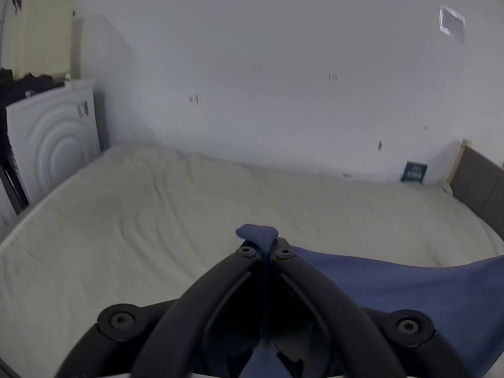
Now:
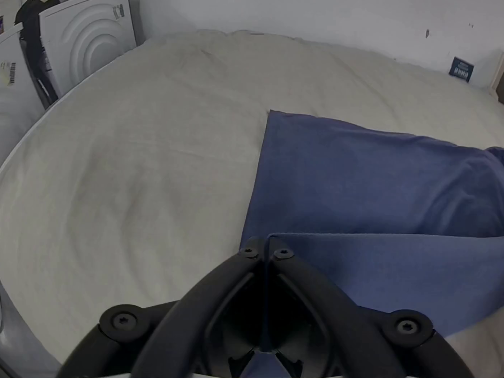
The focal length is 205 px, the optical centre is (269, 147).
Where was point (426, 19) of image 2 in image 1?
[379, 132]
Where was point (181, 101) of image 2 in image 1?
[135, 270]
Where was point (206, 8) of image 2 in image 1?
[165, 120]
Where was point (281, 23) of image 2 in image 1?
[235, 144]
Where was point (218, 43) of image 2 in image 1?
[171, 175]
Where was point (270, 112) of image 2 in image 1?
hidden
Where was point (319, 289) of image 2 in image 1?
on the gripper
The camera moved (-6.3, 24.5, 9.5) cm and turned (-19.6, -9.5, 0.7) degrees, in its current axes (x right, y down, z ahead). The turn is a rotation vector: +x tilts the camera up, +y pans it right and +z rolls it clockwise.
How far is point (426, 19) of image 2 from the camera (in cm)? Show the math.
Same point in image 1: (379, 132)
Lens distortion: too large to triangulate
Depth by eye ≈ 68.3 cm
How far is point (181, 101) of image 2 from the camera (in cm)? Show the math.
Same point in image 1: (135, 270)
Lens distortion: too large to triangulate
Depth by eye ≈ 39.0 cm
